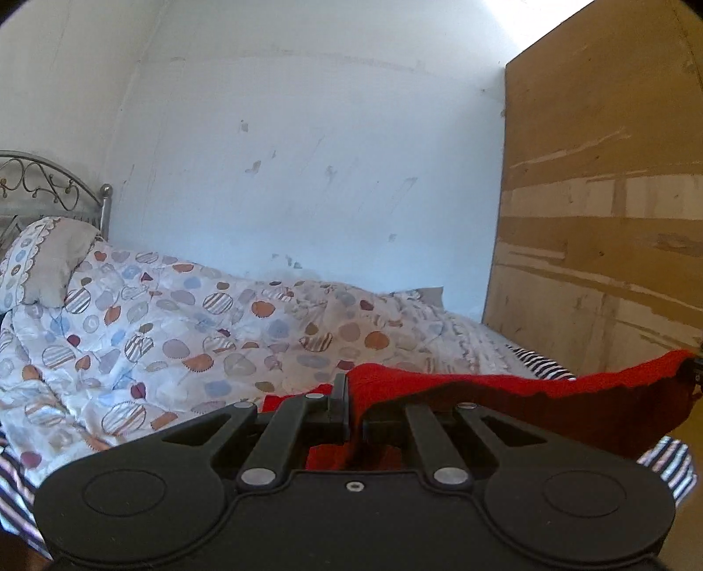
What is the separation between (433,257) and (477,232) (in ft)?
1.038

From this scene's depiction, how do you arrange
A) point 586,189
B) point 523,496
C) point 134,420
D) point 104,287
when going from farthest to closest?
1. point 586,189
2. point 104,287
3. point 134,420
4. point 523,496

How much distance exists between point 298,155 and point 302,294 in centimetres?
100.6

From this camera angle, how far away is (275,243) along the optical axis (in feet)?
5.576

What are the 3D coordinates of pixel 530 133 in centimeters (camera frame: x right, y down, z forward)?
(94.1, -91.7, 142.6)

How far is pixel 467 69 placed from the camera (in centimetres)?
159.4

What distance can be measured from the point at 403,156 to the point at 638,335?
1.446 metres

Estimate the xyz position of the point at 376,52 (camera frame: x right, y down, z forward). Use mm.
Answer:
(124, -1479, 1529)

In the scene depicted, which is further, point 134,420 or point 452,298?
point 452,298

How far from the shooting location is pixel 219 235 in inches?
65.11

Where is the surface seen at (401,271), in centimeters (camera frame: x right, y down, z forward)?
(25.1, -17.5, 180.2)

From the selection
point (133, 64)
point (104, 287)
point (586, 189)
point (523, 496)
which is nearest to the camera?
point (523, 496)

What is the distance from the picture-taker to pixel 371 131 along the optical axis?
1632 mm

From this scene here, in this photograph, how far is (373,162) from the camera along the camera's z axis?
5.475ft

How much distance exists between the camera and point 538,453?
6.4 cm

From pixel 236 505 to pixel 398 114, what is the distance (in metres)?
1.937

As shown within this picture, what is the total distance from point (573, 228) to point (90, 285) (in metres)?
1.717

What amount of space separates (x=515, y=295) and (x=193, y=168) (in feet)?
6.115

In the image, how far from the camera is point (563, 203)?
3.949 ft

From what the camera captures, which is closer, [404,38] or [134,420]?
[134,420]

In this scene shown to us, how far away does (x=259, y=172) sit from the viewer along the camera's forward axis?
5.294 feet

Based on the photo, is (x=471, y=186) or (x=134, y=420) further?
(x=471, y=186)

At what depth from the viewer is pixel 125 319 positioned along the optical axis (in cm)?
63.7
